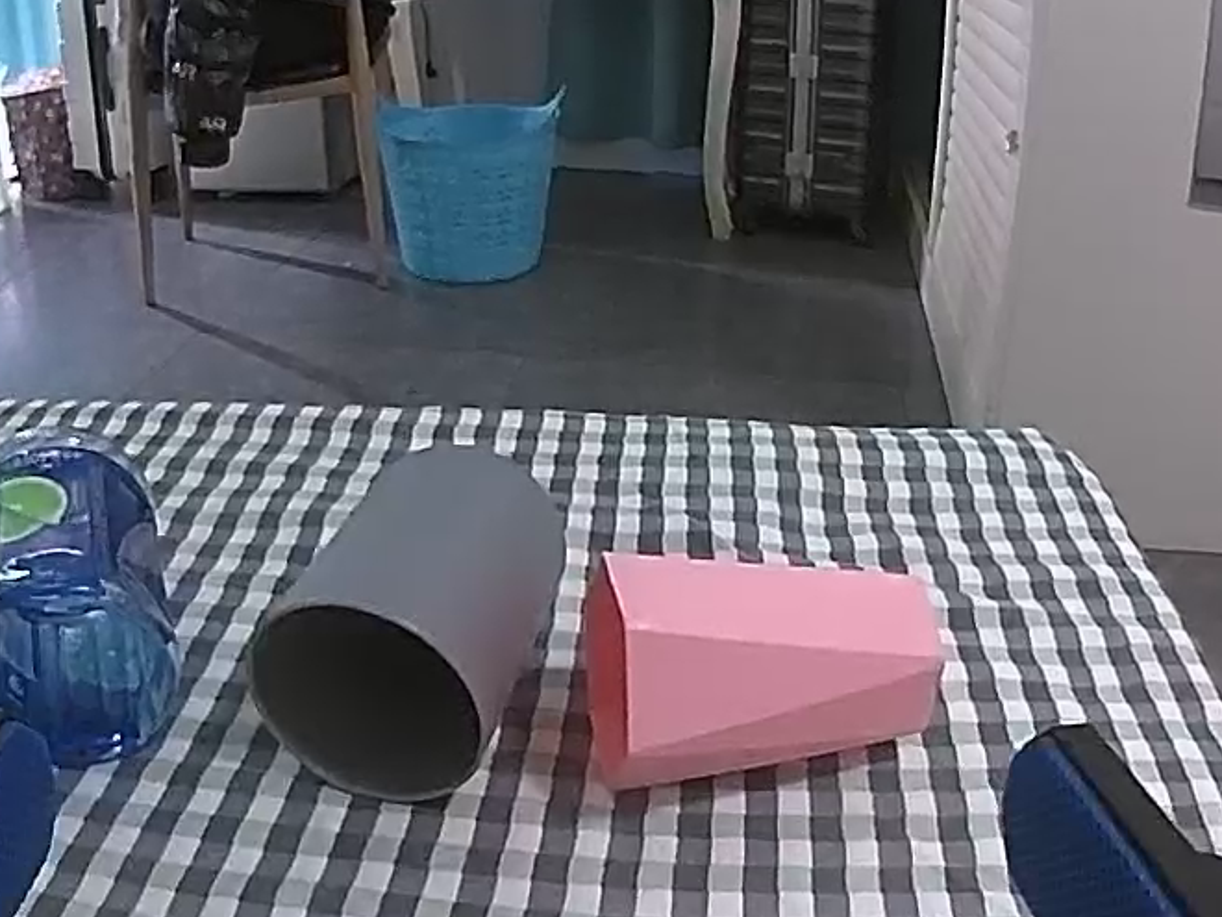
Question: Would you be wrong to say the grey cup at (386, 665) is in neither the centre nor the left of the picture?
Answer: yes

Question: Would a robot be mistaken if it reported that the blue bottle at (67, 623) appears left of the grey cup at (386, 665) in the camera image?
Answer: no

